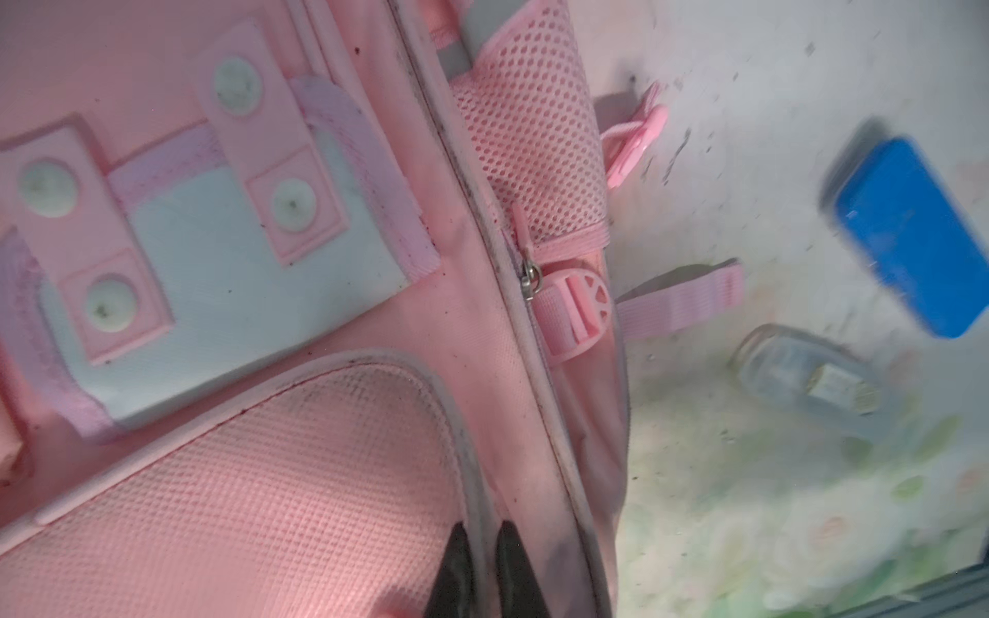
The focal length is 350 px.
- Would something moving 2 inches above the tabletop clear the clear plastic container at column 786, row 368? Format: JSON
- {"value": true}
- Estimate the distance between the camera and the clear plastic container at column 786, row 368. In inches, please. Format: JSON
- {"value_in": 9.1}
